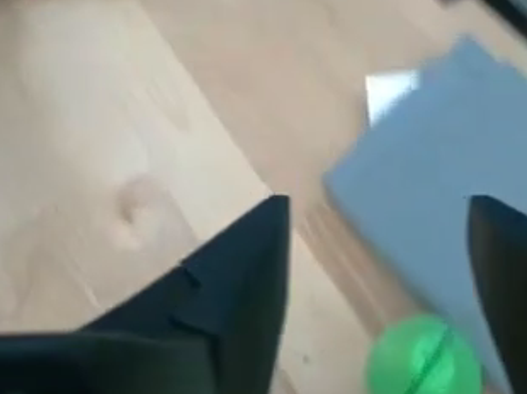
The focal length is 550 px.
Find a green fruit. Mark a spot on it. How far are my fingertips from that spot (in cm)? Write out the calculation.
Where the fingertips would meet: at (385, 225), depth ≈ 11.0 cm
Green fruit: at (425, 384), depth ≈ 20.3 cm
Ahead = object depth - fingertip depth = 20.3 - 11.0 = 9.3 cm
Right of the fingertips ≈ 2.4 cm
Down from the fingertips ≈ 7.6 cm
Distance = √(ahead² + right² + down²) = √(9.3² + 2.4² + 7.6²) = 12.2 cm
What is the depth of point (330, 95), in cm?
33.2
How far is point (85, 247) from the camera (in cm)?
29.5
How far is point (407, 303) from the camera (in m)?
0.268
